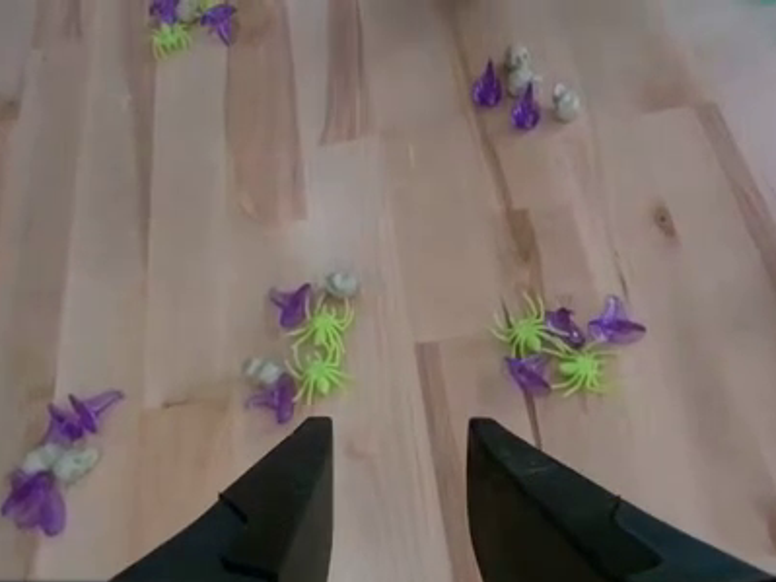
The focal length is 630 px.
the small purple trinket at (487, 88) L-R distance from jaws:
right by 63 mm
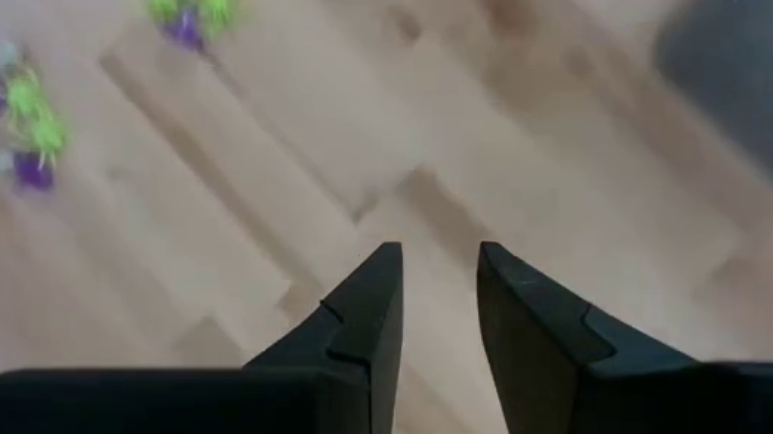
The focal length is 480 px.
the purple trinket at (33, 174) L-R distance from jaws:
left by 207 mm
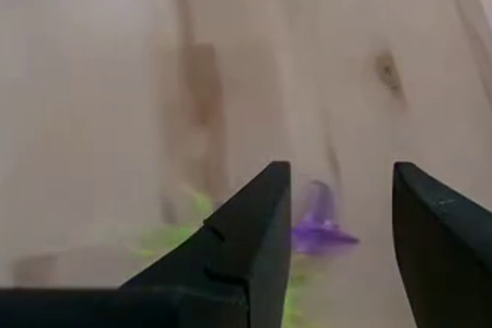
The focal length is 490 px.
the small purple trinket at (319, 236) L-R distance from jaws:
left by 6 mm
